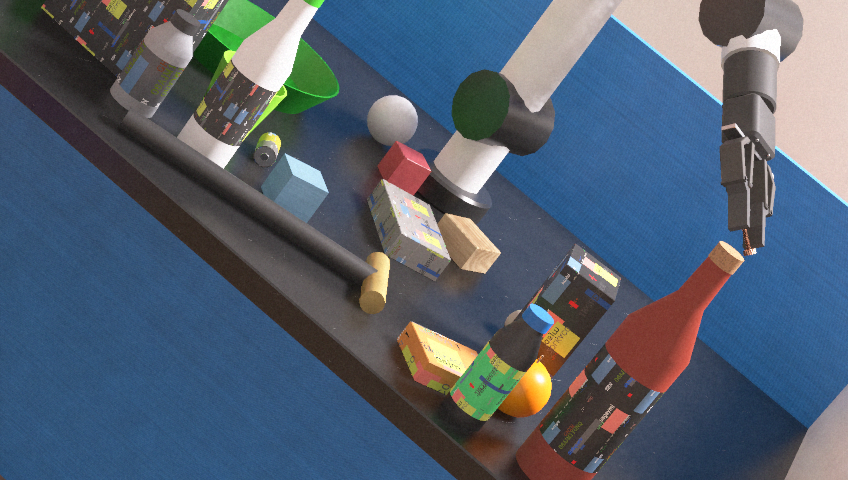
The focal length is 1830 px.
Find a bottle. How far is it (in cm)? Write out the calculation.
Position in the image: (497, 369)
Endpoints: (455, 421), (544, 310)
Size in the image = √((544 - 455)² + (421 - 310)²) = 142 px
Actual size ≈ 14.4 cm
Distance = focal length · actual size / size in the image = 1830 · 14.4 / 142 = 185.6 cm
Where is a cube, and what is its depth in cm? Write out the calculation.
Position in the image: (404, 168)
Endpoints: (386, 154), (423, 181)
Size in the image = √((423 - 386)² + (181 - 154)²) = 46 px
Actual size ≈ 6.0 cm
Distance = focal length · actual size / size in the image = 1830 · 6.0 / 46 = 238.7 cm
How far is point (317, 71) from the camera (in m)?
2.380
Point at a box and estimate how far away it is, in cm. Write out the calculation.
Position in the image: (434, 357)
Endpoints: (399, 344), (462, 374)
Size in the image = √((462 - 399)² + (374 - 344)²) = 70 px
Actual size ≈ 7.5 cm
Distance = focal length · actual size / size in the image = 1830 · 7.5 / 70 = 196.1 cm
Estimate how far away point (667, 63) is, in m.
2.548
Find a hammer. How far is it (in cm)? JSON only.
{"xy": [266, 211], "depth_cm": 191.7}
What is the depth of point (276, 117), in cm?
223.7
